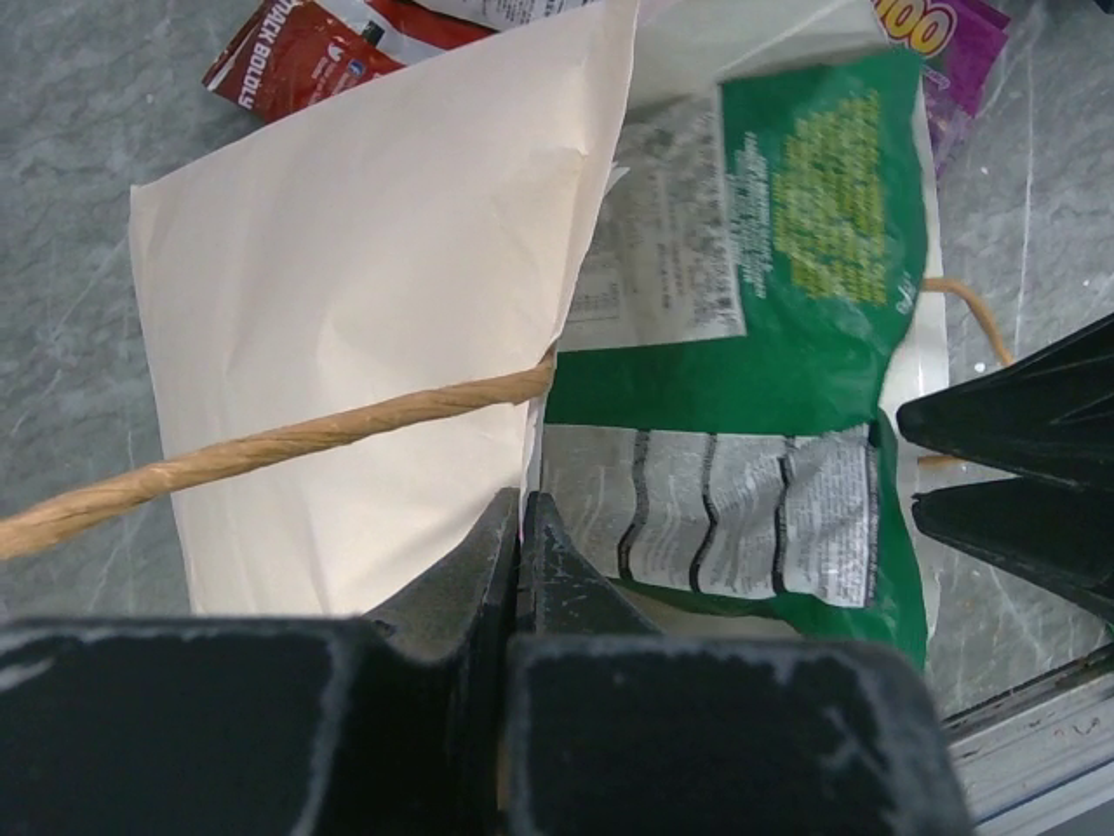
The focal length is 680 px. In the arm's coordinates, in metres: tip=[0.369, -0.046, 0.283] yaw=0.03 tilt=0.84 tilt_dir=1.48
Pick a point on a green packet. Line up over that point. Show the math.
Green packet: pixel (721, 448)
Where the gripper would land: (507, 437)
Offset right in the image ≈ 0.060 m
Offset up in the image ≈ 0.008 m
Image right, in the arm's axes = (cos(yaw), sin(yaw)) = (cos(0.03), sin(0.03)) = (1.000, 0.030)
Image up, in the arm's axes = (-sin(yaw), cos(yaw)) = (-0.030, 1.000)
Move = offset right * image right + offset up * image up = 0.060 * (1.000, 0.030) + 0.008 * (-0.030, 1.000) = (0.060, 0.010) m
Goal = tip + move = (0.369, -0.046) + (0.060, 0.010) = (0.429, -0.036) m
Distance to move = sqrt(0.060^2 + 0.010^2) = 0.061 m
Lined up already (within 0.02 m)? 0.061 >= 0.02, so no
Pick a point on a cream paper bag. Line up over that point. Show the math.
Cream paper bag: pixel (385, 244)
Where the gripper would land: (507, 437)
Offset right in the image ≈ -0.044 m
Offset up in the image ≈ 0.069 m
Image right, in the arm's axes = (cos(yaw), sin(yaw)) = (cos(0.03), sin(0.03)) = (1.000, 0.030)
Image up, in the arm's axes = (-sin(yaw), cos(yaw)) = (-0.030, 1.000)
Move = offset right * image right + offset up * image up = -0.044 * (1.000, 0.030) + 0.069 * (-0.030, 1.000) = (-0.046, 0.068) m
Goal = tip + move = (0.369, -0.046) + (-0.046, 0.068) = (0.323, 0.022) m
Distance to move = sqrt((-0.046)^2 + 0.068^2) = 0.082 m
Lined up already (within 0.02 m)? 0.082 >= 0.02, so no
